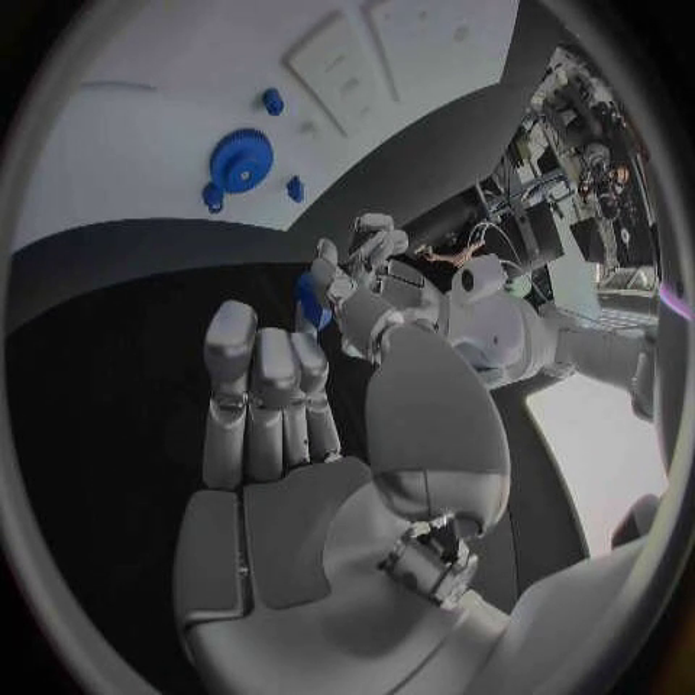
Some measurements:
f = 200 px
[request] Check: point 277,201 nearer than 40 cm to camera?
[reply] Yep
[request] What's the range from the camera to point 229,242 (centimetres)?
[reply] Point 229,242 sits 26.3 cm from the camera.
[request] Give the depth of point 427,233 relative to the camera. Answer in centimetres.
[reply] In this image, the depth of point 427,233 is roughly 139.9 cm.
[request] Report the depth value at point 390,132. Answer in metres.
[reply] Point 390,132 lies at roughly 0.192 m from the camera.
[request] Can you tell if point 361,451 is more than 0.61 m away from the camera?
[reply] Yep
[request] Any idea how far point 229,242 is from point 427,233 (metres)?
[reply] Measured point to point, point 229,242 and point 427,233 are 1.557 m apart.
